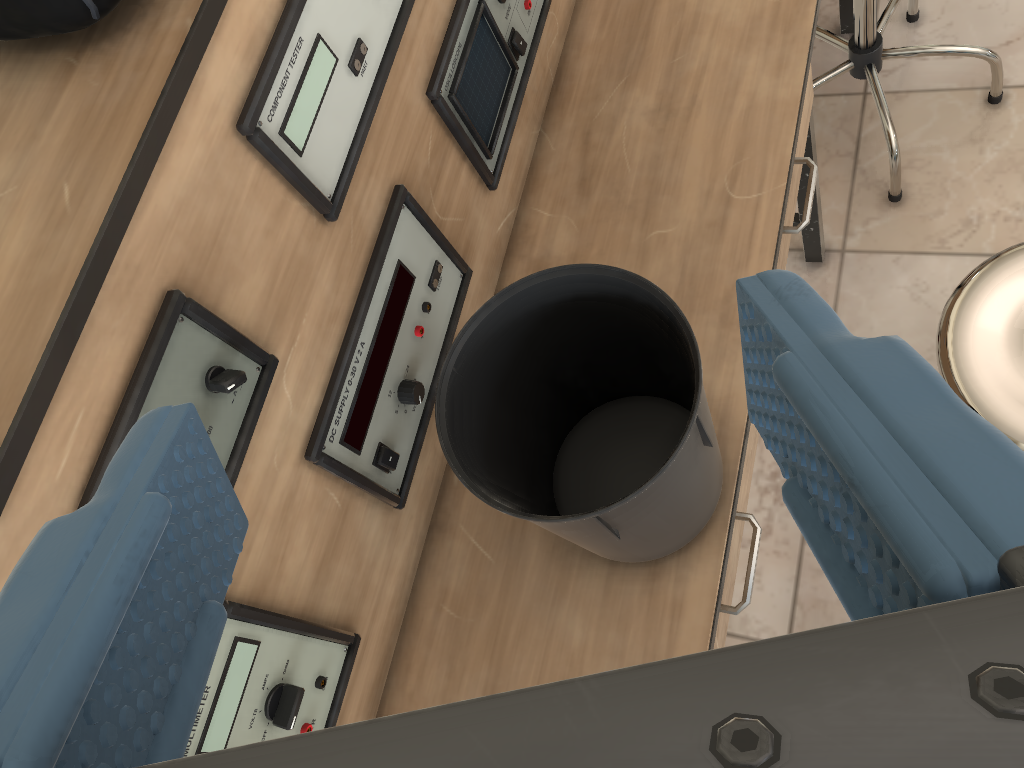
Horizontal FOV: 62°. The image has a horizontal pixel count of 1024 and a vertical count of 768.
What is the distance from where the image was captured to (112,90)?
0.65 meters

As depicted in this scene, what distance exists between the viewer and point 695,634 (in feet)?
2.88

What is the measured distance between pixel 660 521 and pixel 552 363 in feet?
0.70

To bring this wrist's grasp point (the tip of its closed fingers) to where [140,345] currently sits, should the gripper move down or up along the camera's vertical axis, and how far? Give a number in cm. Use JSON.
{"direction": "up", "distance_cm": 3.2}

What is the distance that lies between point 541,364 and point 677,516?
21.3 centimetres

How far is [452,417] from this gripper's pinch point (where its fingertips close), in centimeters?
64.0

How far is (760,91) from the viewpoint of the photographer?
1.11 m

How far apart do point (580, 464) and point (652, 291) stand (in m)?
0.30

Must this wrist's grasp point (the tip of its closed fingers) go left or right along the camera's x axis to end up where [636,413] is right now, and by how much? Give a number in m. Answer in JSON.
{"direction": "right", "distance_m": 0.150}

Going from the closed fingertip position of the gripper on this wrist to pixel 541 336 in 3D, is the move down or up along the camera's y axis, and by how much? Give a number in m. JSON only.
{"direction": "up", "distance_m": 0.052}

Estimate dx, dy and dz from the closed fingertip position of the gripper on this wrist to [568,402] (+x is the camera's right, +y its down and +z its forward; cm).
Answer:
(7.1, 1.7, 82.3)

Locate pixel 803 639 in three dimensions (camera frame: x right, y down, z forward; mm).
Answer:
(22, 19, 64)

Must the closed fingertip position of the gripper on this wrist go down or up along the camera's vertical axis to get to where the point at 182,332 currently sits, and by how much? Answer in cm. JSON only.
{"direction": "up", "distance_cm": 4.3}

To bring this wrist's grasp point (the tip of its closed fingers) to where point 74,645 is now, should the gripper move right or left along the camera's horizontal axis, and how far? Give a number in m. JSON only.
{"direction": "left", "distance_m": 0.045}

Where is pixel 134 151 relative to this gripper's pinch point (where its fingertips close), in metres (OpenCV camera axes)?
(-0.260, -0.168, 0.451)

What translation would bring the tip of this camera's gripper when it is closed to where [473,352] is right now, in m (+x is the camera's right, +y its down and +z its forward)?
(-0.031, -0.034, 0.663)

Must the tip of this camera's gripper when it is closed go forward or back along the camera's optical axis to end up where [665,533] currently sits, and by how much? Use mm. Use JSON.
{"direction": "forward", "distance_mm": 680}

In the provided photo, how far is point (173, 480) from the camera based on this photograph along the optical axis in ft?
0.44

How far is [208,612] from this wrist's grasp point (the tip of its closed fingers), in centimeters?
5.6

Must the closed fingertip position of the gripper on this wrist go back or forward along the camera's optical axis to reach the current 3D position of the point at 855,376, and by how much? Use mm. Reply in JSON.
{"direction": "back", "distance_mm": 44}
